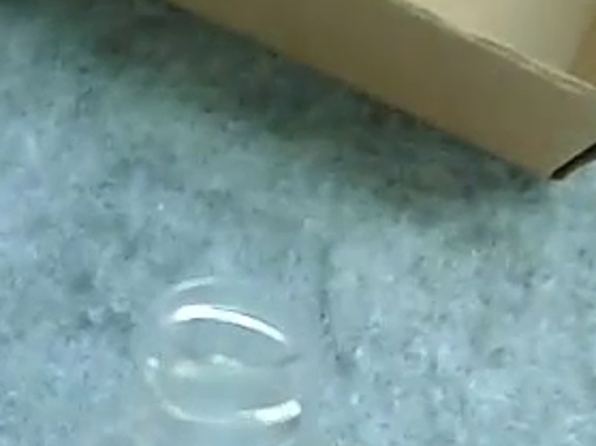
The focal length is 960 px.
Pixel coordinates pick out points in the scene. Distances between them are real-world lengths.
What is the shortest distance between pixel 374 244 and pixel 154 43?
2.42 inches

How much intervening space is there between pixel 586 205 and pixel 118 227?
9.9cm

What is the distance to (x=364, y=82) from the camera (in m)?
0.198

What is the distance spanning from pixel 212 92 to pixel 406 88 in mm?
39

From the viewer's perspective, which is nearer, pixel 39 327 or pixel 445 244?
pixel 39 327

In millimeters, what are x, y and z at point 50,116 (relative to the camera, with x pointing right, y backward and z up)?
(-50, -193, 22)

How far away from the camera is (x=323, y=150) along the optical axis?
0.202m

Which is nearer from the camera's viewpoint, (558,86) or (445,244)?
(558,86)

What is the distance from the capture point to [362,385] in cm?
19.1

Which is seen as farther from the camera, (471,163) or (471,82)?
(471,163)

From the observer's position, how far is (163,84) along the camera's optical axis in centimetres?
19.9

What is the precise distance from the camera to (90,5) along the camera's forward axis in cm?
20.0

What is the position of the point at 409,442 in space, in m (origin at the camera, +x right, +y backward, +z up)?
(0.022, -0.190, -0.044)

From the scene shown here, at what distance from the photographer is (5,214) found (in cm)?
18.6

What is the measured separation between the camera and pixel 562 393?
199mm

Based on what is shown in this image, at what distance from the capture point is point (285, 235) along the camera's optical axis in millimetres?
196

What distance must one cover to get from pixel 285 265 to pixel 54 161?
51mm
